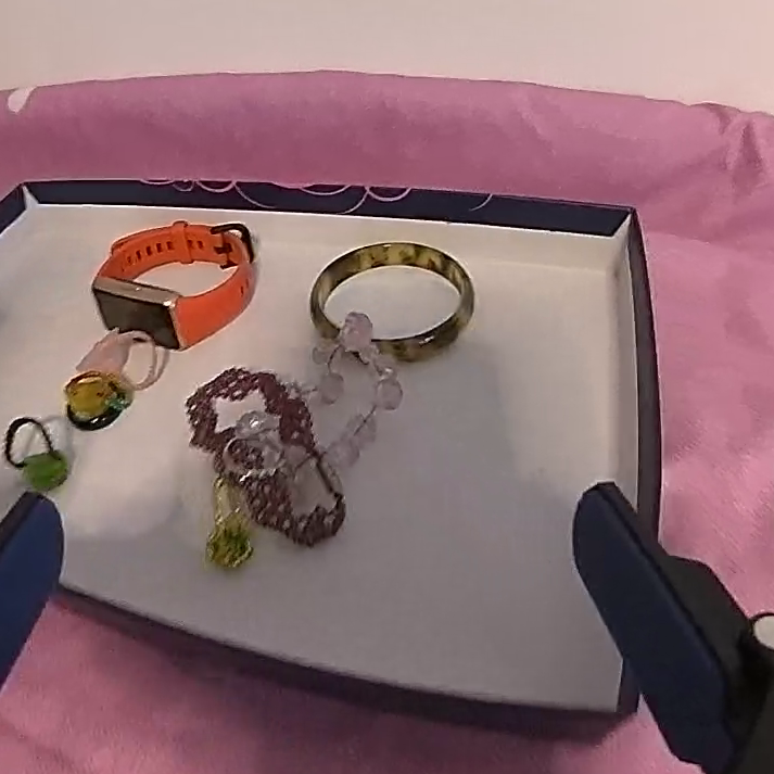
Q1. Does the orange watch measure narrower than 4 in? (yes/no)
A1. Yes.

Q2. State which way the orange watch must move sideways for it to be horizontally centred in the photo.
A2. Right.

